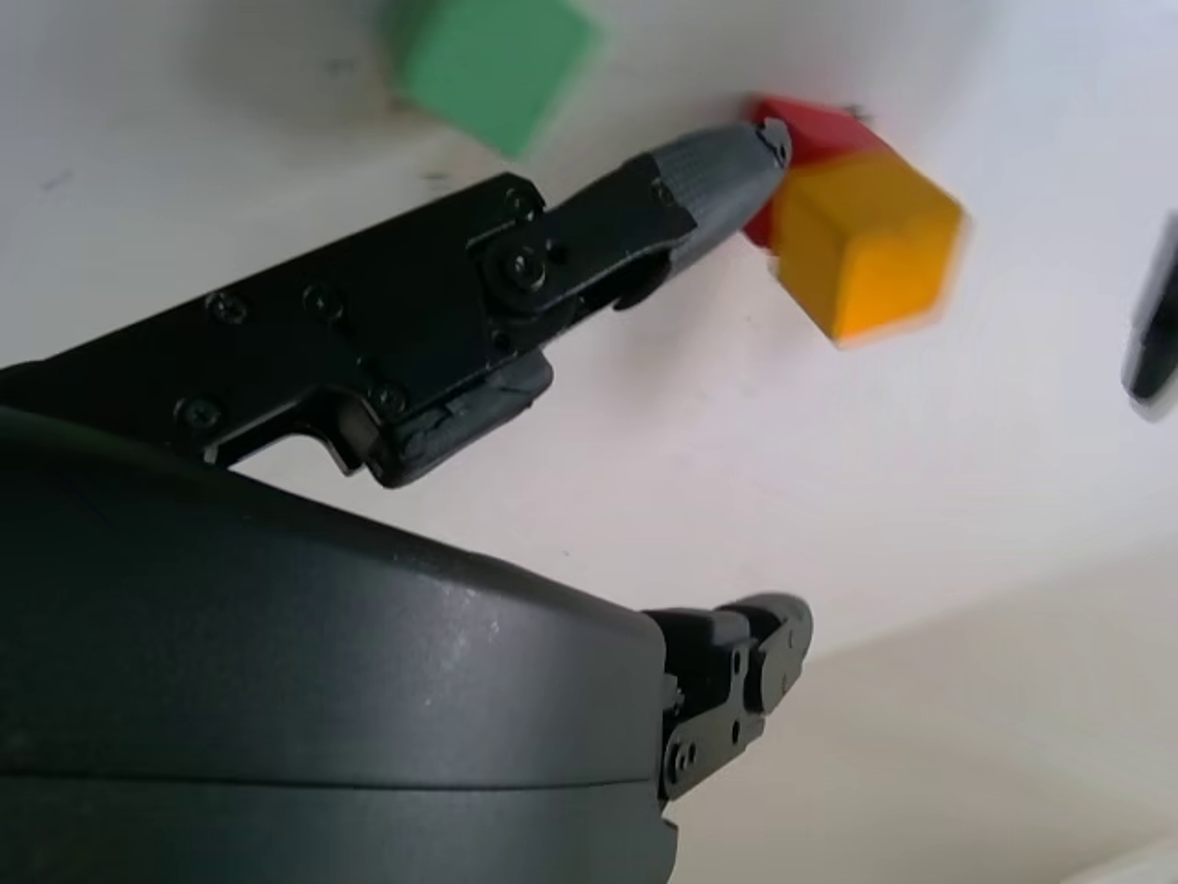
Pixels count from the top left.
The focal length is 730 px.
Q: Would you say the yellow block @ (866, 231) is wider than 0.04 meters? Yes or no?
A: Yes
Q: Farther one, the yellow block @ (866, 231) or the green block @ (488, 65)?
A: Comparing how far the yellow block @ (866, 231) and the green block @ (488, 65) are from the camera, the farther is the yellow block.
